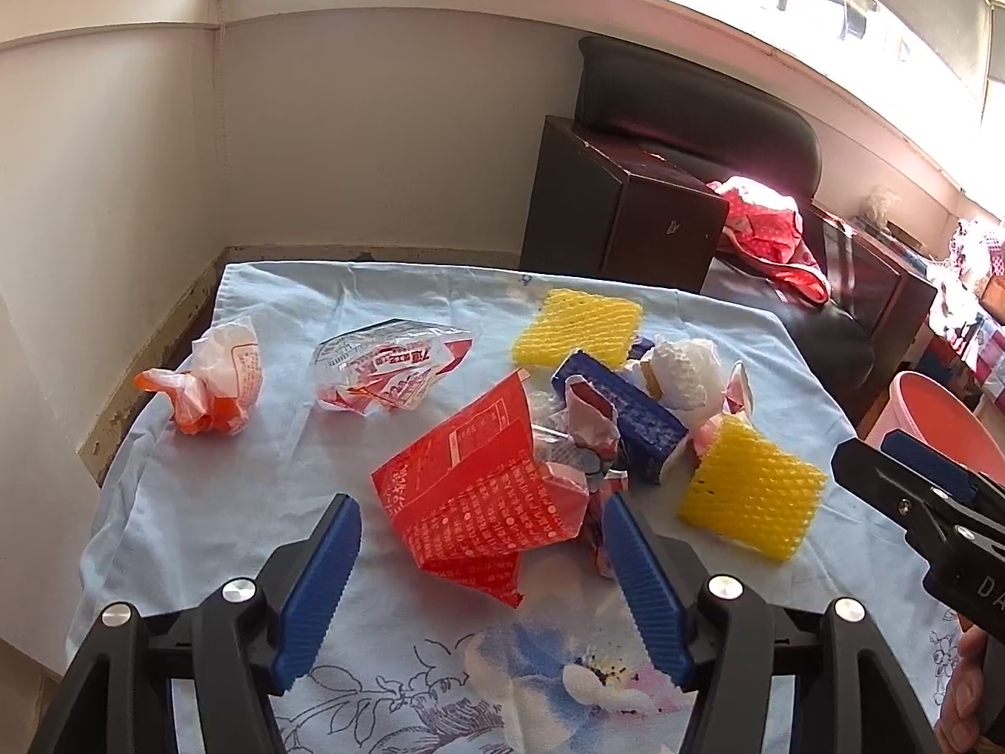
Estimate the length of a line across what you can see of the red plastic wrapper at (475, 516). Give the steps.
True span ≈ 6.1 cm
Opposite edges: (414, 559), (551, 464)
Apparent span = sqrt((551 - 414)^2 + (559 - 464)^2) = 167 px
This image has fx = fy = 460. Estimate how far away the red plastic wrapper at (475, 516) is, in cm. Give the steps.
Distance from the camera = focal length * true span / apparent span = 460 * 6.1 / 167 = 16.8 cm
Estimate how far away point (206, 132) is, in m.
0.949
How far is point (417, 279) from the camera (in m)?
0.353
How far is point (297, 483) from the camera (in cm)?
21.0
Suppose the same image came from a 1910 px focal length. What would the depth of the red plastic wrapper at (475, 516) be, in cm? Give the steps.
Distance from the camera = focal length * true span / apparent span = 1910 * 6.1 / 167 = 69.8 cm
